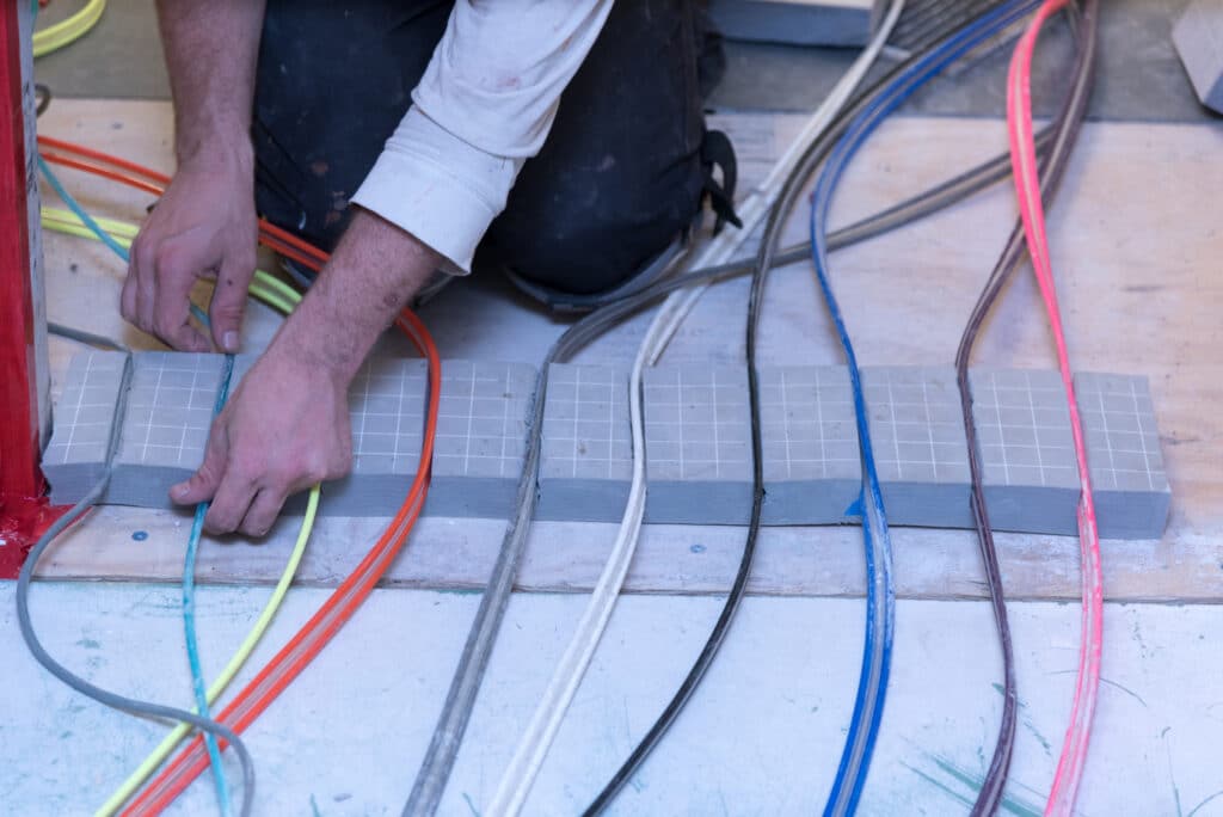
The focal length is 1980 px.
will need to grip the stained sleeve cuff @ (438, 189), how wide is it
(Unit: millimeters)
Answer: 92
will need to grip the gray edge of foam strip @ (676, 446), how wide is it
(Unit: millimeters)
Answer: 119
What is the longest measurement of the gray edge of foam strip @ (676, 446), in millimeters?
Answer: 847
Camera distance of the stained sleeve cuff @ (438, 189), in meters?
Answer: 1.398
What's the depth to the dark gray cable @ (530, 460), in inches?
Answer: 59.9
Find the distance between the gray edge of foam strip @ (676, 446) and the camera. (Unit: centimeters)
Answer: 153.1
